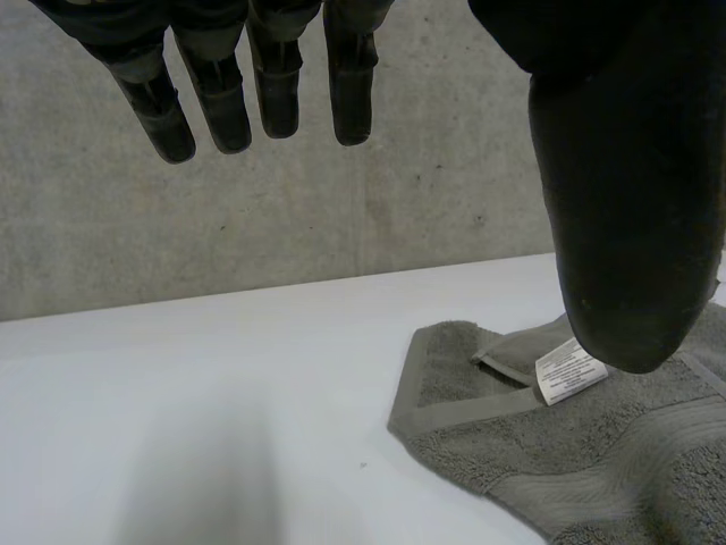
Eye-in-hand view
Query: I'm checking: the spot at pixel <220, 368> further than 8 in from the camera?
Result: yep
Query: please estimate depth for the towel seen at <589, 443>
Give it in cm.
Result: The camera is 28.2 cm from the towel seen at <589, 443>.
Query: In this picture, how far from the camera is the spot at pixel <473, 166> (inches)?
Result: 29.1 in.
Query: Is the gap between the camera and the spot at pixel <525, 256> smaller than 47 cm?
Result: nope
